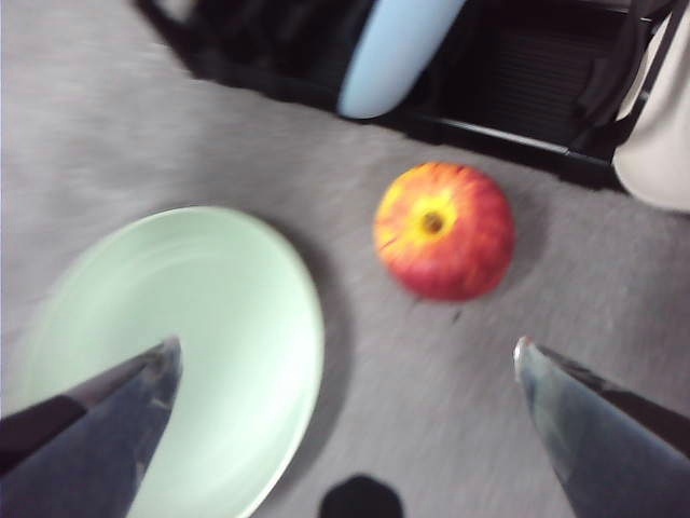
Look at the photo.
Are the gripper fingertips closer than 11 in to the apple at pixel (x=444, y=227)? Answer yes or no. Yes.
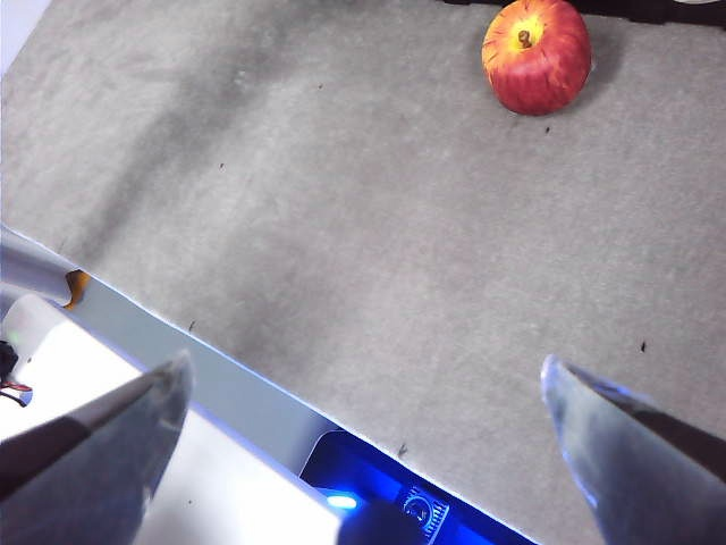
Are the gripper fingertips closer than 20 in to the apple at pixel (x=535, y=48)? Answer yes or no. Yes.
